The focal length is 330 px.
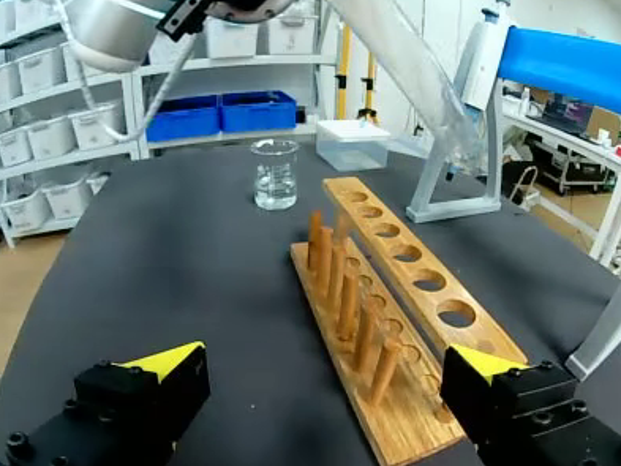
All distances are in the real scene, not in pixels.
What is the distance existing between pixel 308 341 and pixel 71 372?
205 mm

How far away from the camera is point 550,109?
1.655m

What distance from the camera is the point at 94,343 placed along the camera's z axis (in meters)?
0.236

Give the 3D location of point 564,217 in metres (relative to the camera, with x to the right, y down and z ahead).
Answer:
(1.691, -0.104, 1.751)

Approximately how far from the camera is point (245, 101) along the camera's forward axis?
2024 mm

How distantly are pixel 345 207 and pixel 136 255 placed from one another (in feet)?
0.827

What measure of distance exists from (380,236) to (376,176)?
1.134ft

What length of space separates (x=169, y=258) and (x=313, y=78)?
2.182 metres

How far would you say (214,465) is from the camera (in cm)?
16.1

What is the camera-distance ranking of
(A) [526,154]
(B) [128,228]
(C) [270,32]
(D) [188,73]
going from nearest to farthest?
(B) [128,228]
(C) [270,32]
(D) [188,73]
(A) [526,154]

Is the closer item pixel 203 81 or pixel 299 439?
pixel 299 439

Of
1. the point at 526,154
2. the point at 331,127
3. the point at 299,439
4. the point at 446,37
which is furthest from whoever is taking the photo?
the point at 526,154

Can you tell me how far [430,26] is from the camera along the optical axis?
7.160 ft

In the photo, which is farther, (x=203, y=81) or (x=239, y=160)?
(x=203, y=81)

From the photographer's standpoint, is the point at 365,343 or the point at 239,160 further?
the point at 239,160

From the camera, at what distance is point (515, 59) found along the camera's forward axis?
0.890 feet

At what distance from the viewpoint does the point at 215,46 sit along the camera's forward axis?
148.1 cm

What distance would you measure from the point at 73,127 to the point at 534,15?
13.458 feet

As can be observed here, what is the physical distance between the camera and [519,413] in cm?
5.8

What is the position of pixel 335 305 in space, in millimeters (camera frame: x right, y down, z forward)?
(20, 58, 260)

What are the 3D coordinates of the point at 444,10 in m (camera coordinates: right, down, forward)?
(1.080, -1.840, 2.133)

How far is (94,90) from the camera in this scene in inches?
69.95

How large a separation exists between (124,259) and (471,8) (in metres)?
3.126
